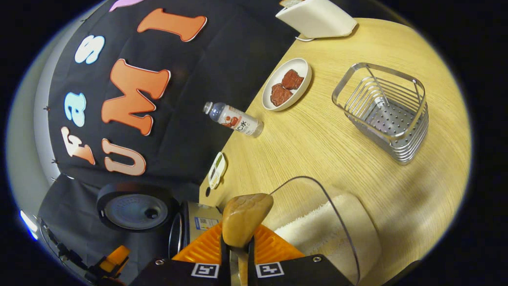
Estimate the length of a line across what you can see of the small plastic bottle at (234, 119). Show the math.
Real size ≈ 19.2 cm
Edge pixels: (204, 105), (261, 132)
Size in pixels = √((261 - 204)² + (132 - 105)²) = 63 px
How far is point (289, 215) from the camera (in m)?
0.252
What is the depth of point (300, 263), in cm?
6.0
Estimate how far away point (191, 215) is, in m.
0.330
